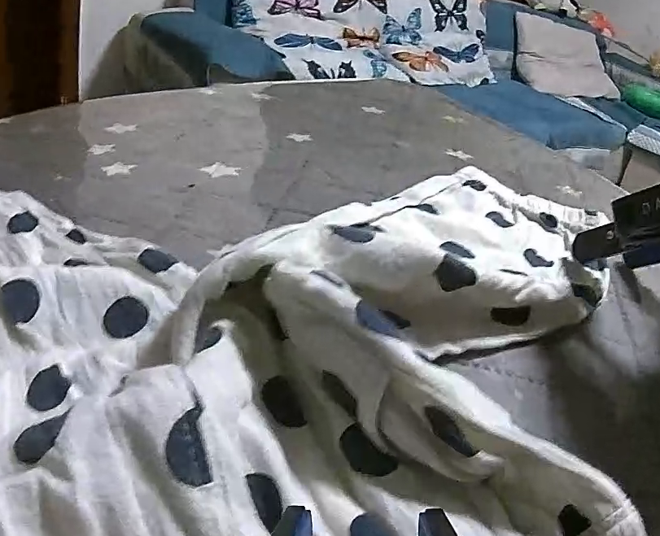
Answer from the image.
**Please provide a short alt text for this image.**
A spotted white garment on a star-patterned grey cover, with a sofa behind it.

**How far back from the lens is the spot at 519,27?**
approximately 2.64 meters

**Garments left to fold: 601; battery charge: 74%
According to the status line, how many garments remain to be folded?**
601 garments

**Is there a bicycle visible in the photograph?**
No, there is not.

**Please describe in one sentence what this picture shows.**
A white garment with dark spots lies spread out on a grey surface decorated with stars, with a blue sofa in the background and dark gripper parts visible at the edges.

**Determine whether the spot at 546,54 is positioned farther from the camera than the garment at 78,372.**
yes

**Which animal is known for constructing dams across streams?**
The beaver

